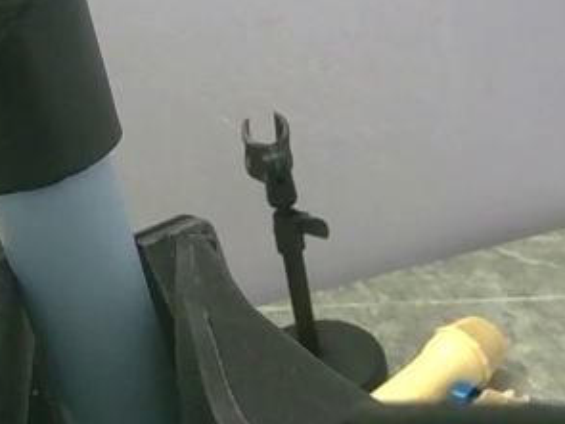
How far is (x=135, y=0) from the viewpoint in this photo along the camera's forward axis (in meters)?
0.714

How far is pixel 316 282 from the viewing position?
2.836 ft

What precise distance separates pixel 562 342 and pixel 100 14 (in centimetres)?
46.1

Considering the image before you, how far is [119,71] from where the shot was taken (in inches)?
28.99

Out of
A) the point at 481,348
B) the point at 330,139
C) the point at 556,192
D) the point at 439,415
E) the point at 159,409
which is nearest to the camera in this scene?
the point at 439,415

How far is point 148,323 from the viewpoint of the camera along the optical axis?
0.124m

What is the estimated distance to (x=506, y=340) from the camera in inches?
26.17

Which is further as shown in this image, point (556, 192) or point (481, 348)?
point (556, 192)

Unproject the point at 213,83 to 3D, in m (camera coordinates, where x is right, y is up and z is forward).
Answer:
(-0.065, 0.118, 0.761)

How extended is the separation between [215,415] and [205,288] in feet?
0.135

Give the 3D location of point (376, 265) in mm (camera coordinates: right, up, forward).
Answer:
(89, -52, 874)

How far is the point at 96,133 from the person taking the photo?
11.0 centimetres

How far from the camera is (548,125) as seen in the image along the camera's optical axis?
0.856m

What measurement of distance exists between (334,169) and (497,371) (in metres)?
0.245

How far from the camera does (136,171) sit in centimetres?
77.7

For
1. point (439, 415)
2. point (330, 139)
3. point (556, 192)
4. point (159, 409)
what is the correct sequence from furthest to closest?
point (556, 192) > point (330, 139) > point (159, 409) > point (439, 415)

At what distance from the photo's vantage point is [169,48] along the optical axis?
738 mm

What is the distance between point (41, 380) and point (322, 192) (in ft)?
2.321

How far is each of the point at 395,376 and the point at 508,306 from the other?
16.4 centimetres

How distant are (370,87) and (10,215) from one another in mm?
706

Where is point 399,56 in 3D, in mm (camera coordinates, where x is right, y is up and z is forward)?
(105, 145, 792)

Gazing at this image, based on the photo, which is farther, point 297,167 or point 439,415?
point 297,167

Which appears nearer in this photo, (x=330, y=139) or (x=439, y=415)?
(x=439, y=415)
